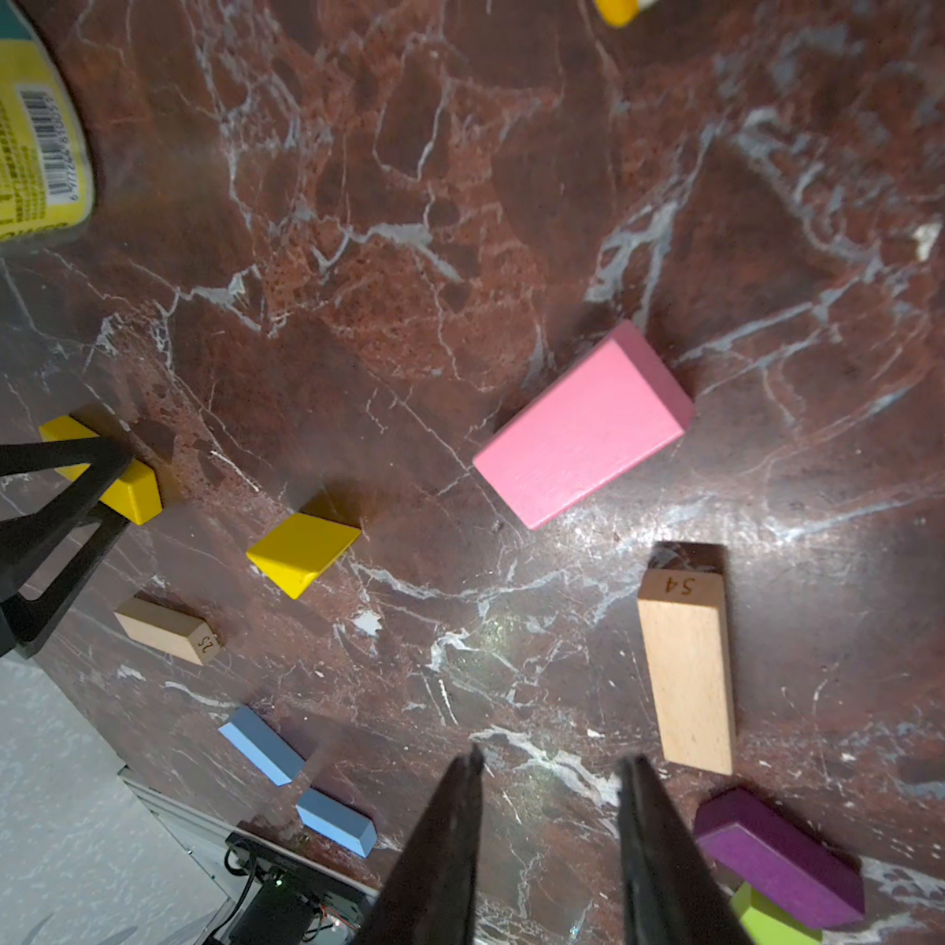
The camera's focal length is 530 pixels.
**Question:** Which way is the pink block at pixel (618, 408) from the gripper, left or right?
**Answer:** Right

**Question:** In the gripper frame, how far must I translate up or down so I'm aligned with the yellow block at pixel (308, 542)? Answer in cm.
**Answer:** 3.5 cm down

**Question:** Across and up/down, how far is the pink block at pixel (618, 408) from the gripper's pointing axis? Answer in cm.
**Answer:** 1.7 cm to the right, 4.1 cm up

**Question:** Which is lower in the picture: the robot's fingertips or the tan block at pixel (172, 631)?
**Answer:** The robot's fingertips

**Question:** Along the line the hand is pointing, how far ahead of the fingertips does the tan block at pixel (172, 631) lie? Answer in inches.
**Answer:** 7.6 in

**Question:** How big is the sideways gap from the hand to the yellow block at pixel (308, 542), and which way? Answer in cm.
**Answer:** 10.1 cm to the left

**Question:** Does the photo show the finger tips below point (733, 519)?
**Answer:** Yes

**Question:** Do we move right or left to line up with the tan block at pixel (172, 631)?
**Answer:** Left

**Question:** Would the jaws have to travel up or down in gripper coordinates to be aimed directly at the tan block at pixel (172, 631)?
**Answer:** Down

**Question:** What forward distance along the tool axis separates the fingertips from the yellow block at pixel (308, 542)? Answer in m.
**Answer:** 0.121 m

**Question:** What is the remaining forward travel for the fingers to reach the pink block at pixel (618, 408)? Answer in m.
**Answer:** 0.066 m

